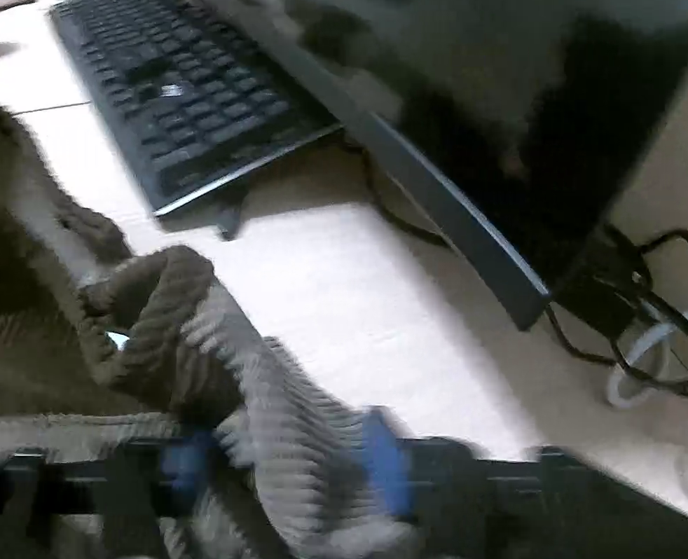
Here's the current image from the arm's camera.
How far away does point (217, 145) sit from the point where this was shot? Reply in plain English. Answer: About 11.5 in.
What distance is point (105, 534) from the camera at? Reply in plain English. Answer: The camera is 2.3 in from point (105, 534).
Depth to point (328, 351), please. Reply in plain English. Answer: It's about 10.2 in away.
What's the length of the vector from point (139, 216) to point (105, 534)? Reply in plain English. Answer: Roughly 10.5 in.
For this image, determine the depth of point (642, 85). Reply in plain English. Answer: 4.9 in from the camera.
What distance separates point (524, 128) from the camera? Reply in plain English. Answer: Estimated at 6.4 in.
